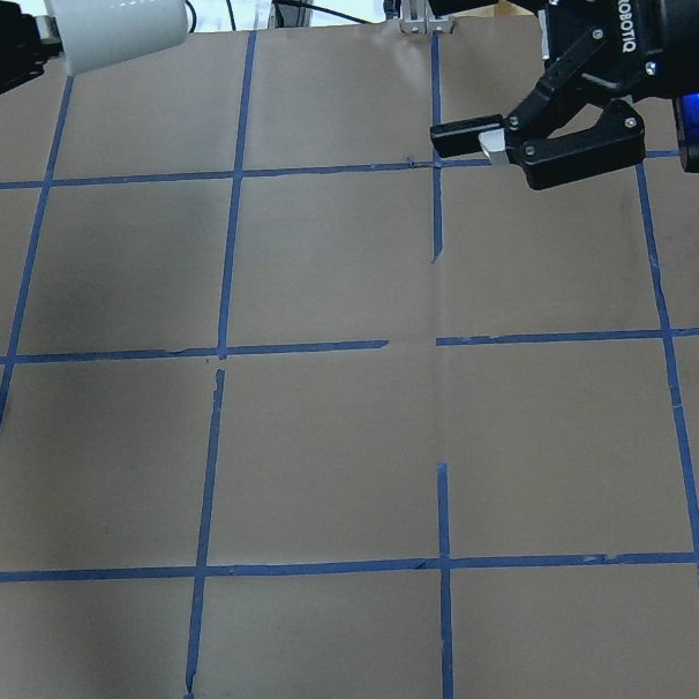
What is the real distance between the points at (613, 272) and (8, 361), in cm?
68.5
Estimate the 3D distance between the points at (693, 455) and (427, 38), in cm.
62.6
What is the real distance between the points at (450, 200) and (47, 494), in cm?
54.9
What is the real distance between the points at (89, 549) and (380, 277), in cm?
41.7
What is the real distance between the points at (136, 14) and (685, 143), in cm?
35.7
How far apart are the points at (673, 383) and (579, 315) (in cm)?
12.4
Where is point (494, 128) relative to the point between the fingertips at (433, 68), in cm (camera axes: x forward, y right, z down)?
-3.2, 3.0, 4.1
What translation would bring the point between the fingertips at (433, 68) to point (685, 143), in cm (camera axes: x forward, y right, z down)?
2.1, 14.2, 3.5
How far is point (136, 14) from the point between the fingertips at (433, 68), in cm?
22.4
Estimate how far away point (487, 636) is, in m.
0.754
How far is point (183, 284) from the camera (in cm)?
93.6
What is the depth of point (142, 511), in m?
0.826
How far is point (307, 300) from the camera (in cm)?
91.4
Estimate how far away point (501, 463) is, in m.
0.828
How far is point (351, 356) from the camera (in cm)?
88.0
